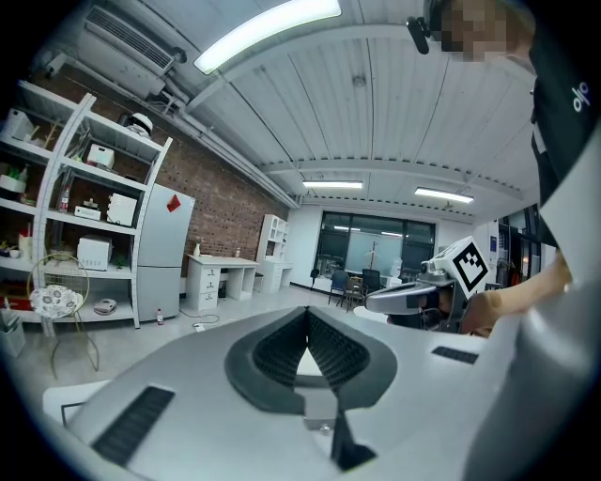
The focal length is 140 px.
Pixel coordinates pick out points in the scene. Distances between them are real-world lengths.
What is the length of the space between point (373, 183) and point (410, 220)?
1.977 meters

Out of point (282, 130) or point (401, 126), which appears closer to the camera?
point (401, 126)

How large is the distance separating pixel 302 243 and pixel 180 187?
3460 mm

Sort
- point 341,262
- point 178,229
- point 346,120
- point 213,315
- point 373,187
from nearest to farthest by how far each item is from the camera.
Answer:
point 178,229 → point 346,120 → point 213,315 → point 373,187 → point 341,262

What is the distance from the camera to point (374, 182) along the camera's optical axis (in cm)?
288.0

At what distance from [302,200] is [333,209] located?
41.21 inches

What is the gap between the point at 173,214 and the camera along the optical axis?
1214 millimetres

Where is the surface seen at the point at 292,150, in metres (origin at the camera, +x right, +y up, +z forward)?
(-0.214, 1.634, 2.359)

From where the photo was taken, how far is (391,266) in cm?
374.1

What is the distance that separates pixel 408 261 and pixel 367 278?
1.639m

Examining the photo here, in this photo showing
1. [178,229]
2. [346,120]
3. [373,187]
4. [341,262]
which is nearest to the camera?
[178,229]

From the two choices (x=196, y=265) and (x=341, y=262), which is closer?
(x=196, y=265)

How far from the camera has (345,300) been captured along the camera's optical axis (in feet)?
11.530

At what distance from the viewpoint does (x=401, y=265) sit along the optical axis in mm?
3328

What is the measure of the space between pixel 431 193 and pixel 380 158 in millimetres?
1118

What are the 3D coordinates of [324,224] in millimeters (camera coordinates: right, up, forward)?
(661, 503, 4572)

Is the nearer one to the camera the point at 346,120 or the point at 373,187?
the point at 346,120

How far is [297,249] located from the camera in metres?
4.489

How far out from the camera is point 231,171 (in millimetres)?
2471

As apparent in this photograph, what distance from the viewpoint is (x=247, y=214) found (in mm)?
3080

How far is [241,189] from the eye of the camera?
2809 mm

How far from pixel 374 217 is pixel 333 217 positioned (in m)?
1.275

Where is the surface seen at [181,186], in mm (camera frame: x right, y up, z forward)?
(-1846, 801, 1677)
